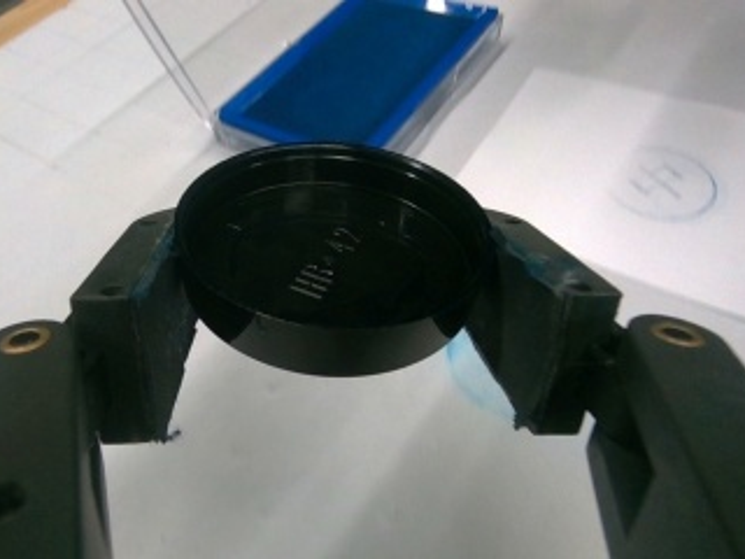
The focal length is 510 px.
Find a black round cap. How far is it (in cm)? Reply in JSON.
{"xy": [336, 248], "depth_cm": 9.9}
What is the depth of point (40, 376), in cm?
6.3
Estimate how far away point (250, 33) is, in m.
0.317
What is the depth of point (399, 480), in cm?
15.2
